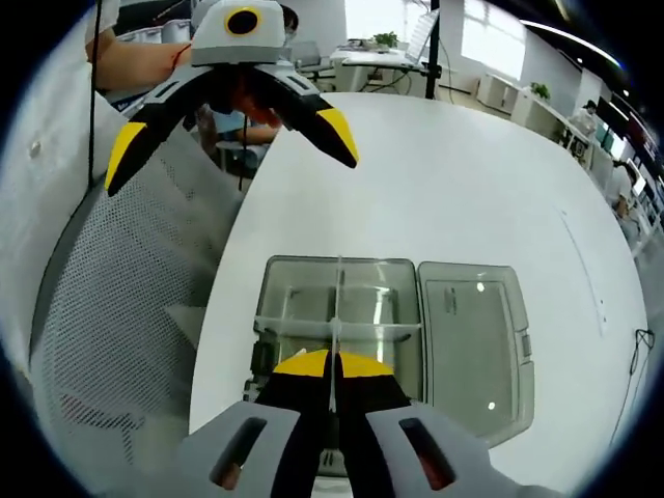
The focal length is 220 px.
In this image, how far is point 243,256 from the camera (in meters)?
0.23

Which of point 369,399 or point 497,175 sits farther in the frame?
point 497,175

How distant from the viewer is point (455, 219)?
244 mm

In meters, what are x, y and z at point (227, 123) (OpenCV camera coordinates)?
(-0.385, -0.475, 0.636)

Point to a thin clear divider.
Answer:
(333, 365)

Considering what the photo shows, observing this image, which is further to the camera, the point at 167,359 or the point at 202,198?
the point at 202,198

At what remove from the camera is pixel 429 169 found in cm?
30.0

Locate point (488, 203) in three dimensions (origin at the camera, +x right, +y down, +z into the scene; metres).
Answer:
(0.229, -0.073, 0.258)

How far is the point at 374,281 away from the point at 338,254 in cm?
5.2

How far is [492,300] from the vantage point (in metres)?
0.16

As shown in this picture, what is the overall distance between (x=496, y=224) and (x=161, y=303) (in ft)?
1.38

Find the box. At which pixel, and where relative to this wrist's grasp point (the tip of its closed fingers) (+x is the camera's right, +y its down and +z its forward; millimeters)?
(296, 301), offset (-38, -17, 73)

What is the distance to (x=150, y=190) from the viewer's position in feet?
0.57

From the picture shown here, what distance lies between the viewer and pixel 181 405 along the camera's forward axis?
0.493 feet

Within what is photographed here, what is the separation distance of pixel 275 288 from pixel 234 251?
0.311 feet

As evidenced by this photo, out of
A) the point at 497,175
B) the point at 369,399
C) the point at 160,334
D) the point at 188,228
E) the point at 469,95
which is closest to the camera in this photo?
the point at 369,399

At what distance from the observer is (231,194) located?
27.6 cm

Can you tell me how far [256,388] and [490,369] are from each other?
7.12 inches

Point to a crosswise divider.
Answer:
[342, 330]

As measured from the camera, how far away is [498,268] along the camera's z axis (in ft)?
0.55
